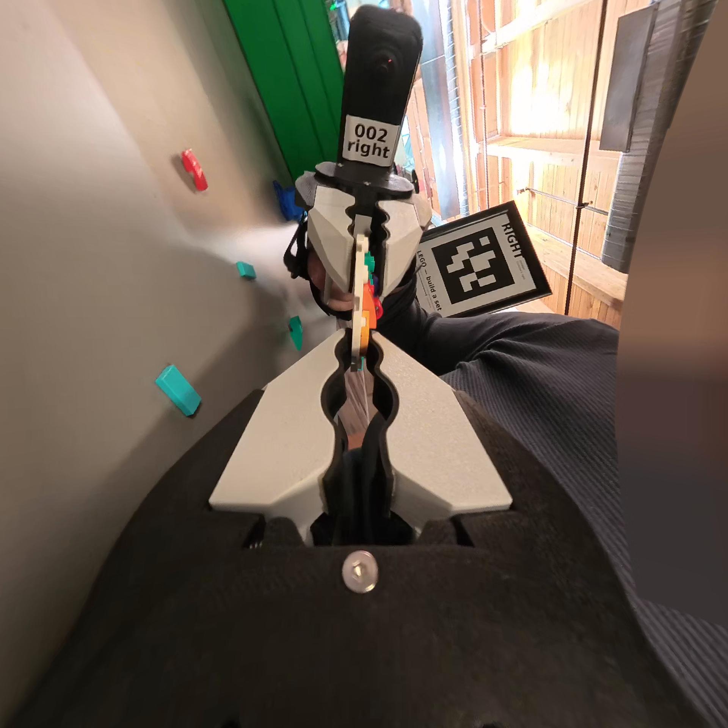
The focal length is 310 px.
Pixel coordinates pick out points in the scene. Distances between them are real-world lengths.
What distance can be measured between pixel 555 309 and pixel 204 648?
5.718m

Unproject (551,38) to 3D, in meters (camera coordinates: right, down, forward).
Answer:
(2.185, -3.796, 3.566)

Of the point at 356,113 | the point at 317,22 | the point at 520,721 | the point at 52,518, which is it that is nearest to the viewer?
the point at 520,721

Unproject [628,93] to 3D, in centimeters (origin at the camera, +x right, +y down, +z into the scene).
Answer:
(166.3, -169.9, 192.1)

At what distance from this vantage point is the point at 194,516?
6.2 centimetres

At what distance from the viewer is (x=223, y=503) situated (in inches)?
2.52

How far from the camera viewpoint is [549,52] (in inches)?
142.80

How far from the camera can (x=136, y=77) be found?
0.131 m

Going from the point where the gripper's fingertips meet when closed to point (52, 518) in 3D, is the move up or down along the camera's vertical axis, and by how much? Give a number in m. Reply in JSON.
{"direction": "down", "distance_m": 0.046}

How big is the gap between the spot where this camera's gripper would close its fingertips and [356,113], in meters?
0.169

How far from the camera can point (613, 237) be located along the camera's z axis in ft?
7.813

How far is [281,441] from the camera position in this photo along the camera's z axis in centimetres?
7.8

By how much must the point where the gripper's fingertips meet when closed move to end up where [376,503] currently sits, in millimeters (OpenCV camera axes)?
(9, 122, 82)

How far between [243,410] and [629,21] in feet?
10.093

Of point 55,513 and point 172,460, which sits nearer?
point 55,513

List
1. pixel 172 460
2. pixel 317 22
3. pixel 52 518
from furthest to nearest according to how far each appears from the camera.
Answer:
1. pixel 317 22
2. pixel 172 460
3. pixel 52 518

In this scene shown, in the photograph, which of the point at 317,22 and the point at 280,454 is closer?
the point at 280,454

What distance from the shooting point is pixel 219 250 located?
0.522 ft

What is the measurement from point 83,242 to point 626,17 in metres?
3.099

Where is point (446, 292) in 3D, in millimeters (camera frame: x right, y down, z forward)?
(195, -171, 727)

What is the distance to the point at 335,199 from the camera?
0.188 m

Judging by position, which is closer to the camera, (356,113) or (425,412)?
(425,412)

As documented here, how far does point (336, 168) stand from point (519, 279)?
2.015 ft

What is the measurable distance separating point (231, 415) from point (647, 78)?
2931 mm

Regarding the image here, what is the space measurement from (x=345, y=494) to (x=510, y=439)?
189 millimetres

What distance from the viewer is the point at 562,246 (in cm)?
429.0

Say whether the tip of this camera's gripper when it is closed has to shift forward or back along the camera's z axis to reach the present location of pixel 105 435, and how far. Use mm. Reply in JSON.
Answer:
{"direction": "back", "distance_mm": 76}
